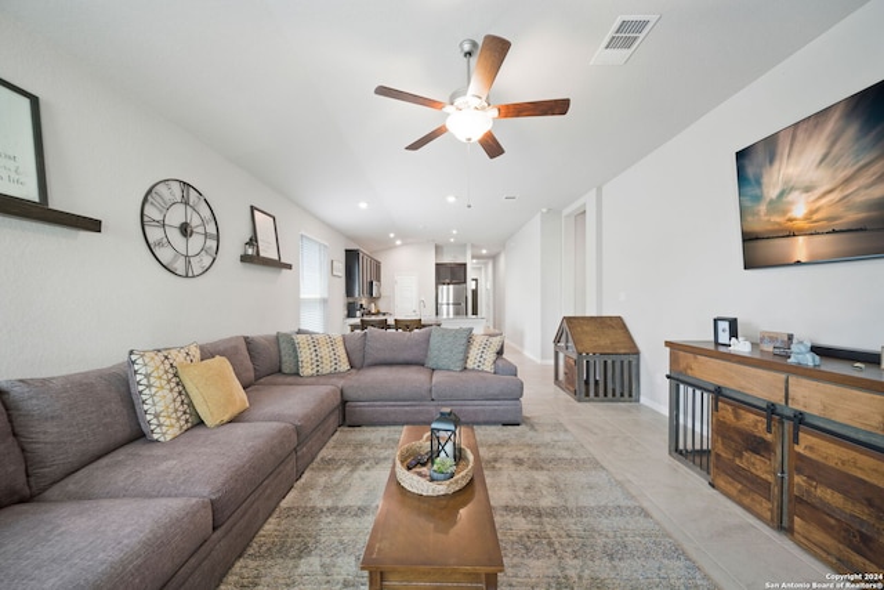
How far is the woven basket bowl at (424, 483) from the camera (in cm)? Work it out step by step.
Edge pixels: (393, 468), (473, 468)
Physical size ≈ 34.7 cm
Size in pixels = 473 - 393 = 80 px
Focal length ≈ 320 px
Depth = focal length · physical size / size in pixels = 320 · 34.7 / 80 = 138.8 cm
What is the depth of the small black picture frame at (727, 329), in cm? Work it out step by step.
Edge pixels: (725, 316), (725, 346)
Physical size ≈ 21.5 cm
Size in pixels = 346 - 316 = 30 px
Depth = focal length · physical size / size in pixels = 320 · 21.5 / 30 = 229.3 cm
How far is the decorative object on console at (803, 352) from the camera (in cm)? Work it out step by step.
Edge pixels: (787, 360), (820, 360)
Physical size ≈ 16.6 cm
Size in pixels = 820 - 787 = 33 px
Depth = focal length · physical size / size in pixels = 320 · 16.6 / 33 = 161.0 cm
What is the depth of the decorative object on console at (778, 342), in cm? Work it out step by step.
Edge pixels: (758, 339), (793, 342)
Physical size ≈ 22.0 cm
Size in pixels = √((793 - 758)² + (342 - 339)²) = 35 px
Depth = focal length · physical size / size in pixels = 320 · 22.0 / 35 = 201.1 cm
